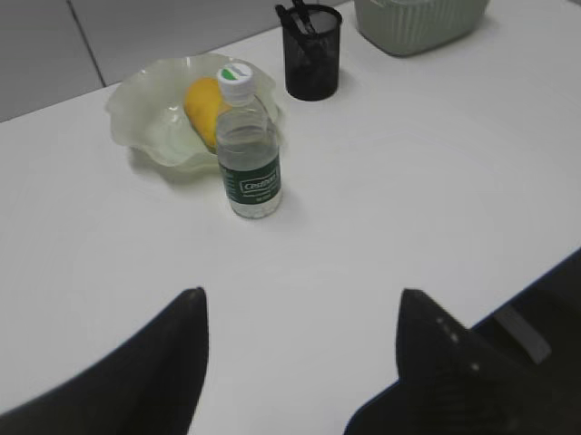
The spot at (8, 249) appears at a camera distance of 476 mm.
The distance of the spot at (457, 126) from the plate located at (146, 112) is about 414 mm.
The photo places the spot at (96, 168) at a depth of 557 mm.
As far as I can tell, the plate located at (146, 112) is 601 mm from the camera.
